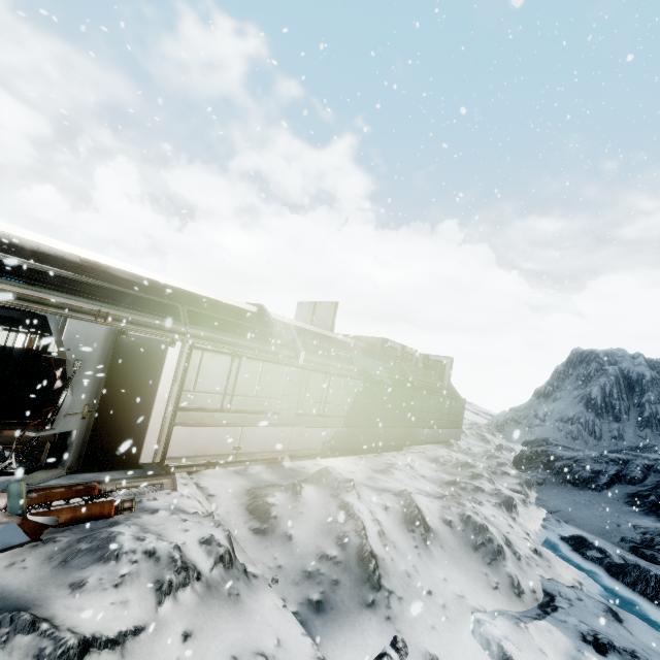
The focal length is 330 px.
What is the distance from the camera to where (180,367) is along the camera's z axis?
7523 millimetres

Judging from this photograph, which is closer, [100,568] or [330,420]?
[100,568]

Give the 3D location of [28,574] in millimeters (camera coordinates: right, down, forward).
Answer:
(-3510, 2850, 3840)

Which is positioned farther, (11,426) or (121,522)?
(11,426)

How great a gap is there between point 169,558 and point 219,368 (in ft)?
14.5

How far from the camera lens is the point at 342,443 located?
38.8 ft

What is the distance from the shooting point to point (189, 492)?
684 centimetres

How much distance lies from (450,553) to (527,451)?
15380 mm

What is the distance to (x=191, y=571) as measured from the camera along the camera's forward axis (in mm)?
4234

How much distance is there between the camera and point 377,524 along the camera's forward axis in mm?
7020

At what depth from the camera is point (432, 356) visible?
66.7 feet

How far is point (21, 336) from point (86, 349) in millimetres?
8805

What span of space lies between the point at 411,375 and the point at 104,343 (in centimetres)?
1190

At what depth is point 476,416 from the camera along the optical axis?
43.6 meters

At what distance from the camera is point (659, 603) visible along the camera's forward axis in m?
7.63

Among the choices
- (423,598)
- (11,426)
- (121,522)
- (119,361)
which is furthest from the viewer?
(11,426)

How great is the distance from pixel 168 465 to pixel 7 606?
12.8 ft

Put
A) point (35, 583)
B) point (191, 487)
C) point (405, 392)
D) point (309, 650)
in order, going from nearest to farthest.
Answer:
point (35, 583)
point (309, 650)
point (191, 487)
point (405, 392)

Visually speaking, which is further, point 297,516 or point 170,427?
point 170,427

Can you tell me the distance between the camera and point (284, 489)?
23.9ft

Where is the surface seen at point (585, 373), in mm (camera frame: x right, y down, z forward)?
(25258, 4337, 32656)

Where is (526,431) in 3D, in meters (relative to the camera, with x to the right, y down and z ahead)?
(17.88, 9.24, 30.03)

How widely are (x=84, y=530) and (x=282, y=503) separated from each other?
3444 mm
